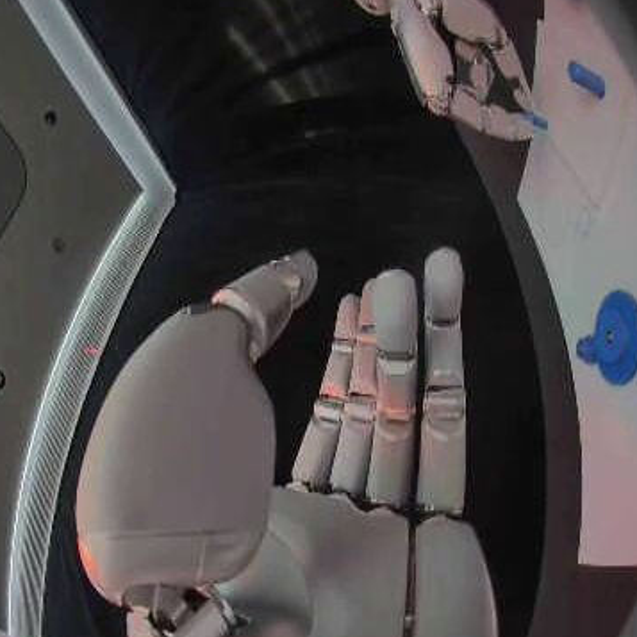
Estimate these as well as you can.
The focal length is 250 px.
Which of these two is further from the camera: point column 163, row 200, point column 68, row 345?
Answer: Point column 163, row 200.
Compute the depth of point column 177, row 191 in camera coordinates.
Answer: 134.5 centimeters.
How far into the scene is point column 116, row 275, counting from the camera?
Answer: 104.1 centimeters.
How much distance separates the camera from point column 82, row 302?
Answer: 89.8 centimeters.
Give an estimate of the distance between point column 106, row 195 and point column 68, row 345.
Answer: 74.3 centimeters.
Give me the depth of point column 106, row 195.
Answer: 100.2 centimeters.
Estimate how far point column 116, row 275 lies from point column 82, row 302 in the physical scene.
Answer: 23.3 centimeters.
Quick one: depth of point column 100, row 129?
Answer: 91.1 centimeters.
